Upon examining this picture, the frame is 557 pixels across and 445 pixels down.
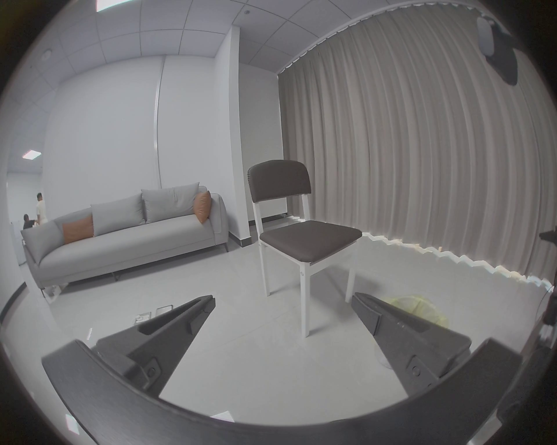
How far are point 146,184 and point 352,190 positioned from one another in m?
2.704

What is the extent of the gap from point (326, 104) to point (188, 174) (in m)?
2.128

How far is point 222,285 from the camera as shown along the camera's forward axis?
40.19 inches

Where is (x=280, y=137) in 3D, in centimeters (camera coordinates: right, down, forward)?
(2.4, -156.5, 252.7)

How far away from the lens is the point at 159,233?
3.723 ft

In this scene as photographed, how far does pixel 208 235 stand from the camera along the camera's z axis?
1395mm

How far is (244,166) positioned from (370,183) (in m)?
1.800

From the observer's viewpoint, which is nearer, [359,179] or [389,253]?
[389,253]

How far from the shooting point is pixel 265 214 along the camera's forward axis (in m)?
2.614

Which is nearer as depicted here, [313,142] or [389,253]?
[389,253]

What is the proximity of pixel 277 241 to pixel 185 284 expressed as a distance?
36.57 inches

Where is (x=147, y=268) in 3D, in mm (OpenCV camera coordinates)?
(-1395, 481, 1228)

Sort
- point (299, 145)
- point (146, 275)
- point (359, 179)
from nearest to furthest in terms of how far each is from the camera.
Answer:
1. point (146, 275)
2. point (359, 179)
3. point (299, 145)

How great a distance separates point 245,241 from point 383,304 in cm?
169.1

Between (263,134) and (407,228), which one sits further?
(263,134)

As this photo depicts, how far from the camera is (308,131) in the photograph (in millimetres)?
2069

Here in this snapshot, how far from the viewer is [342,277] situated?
1003 millimetres

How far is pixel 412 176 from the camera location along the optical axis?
113.5 centimetres

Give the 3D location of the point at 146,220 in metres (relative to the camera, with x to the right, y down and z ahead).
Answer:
(-1.594, -0.021, 1.440)

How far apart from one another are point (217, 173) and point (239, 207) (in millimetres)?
614

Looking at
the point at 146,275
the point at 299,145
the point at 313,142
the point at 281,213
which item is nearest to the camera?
the point at 146,275

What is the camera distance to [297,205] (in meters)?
2.643

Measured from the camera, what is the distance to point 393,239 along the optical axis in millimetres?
1416
